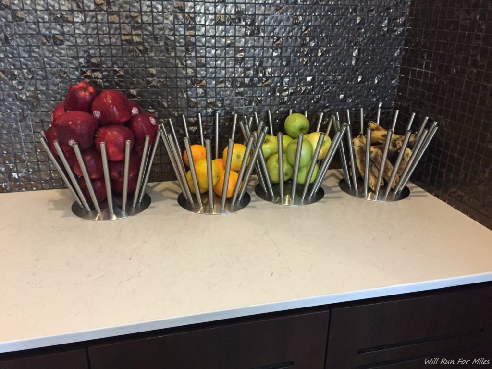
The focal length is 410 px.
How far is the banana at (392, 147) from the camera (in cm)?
107.7
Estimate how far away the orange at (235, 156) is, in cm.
101.7
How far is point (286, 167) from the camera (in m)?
1.038
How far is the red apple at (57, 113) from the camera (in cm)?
90.4
